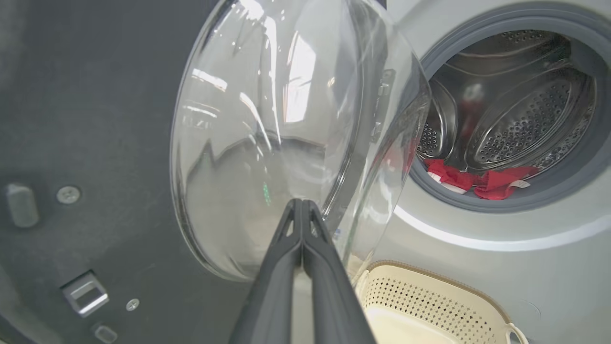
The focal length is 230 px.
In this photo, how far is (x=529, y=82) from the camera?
1.829 ft

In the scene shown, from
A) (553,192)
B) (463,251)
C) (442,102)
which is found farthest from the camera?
(442,102)

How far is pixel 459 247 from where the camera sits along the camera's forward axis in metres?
0.442

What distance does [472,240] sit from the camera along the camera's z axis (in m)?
0.436

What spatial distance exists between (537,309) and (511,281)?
8.9 cm

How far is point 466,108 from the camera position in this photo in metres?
0.638

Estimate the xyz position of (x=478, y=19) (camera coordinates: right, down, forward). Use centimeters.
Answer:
(24.3, -23.2, 31.5)

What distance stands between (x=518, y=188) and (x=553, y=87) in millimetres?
367

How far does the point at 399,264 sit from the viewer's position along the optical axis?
0.487 metres

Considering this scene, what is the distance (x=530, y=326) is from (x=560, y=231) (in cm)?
23.9

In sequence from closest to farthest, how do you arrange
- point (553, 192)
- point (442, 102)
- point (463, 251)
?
point (553, 192)
point (463, 251)
point (442, 102)

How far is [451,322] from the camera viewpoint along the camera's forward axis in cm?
48.6

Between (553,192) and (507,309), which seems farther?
(507,309)

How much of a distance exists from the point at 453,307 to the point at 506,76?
1.886 feet

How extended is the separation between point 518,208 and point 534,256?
0.097 m

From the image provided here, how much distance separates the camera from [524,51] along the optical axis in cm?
53.3

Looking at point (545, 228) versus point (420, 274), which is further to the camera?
point (420, 274)

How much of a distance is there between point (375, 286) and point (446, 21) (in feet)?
1.636

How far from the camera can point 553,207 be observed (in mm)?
358

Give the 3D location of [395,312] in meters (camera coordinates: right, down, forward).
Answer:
(0.206, 0.296, 0.528)

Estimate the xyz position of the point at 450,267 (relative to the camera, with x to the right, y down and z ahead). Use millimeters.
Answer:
(296, 173, 471)

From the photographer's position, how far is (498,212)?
1.310 feet
